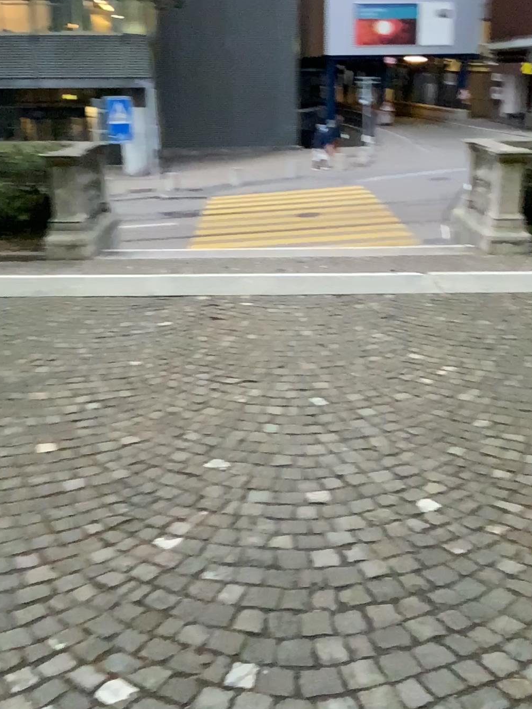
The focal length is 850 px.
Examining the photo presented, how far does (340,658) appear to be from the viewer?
2311 millimetres

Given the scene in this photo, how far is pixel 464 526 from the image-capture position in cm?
296

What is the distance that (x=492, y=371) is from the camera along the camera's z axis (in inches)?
178

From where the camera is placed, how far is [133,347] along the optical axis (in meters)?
4.97

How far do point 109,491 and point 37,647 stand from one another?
93cm

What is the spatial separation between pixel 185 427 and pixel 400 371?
4.30ft

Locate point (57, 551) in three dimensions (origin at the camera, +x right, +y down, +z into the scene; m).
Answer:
(-0.69, 0.65, 2.86)

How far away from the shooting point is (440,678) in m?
2.22

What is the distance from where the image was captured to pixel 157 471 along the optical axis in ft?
11.2

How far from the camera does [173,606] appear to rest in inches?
100

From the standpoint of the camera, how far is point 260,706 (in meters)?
2.15

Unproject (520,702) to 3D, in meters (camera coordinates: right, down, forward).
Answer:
(0.63, 0.86, 2.13)

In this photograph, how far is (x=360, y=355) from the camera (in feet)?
15.7

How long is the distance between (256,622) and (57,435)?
1652 millimetres

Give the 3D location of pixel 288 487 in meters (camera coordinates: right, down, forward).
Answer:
(0.09, 0.51, 3.27)
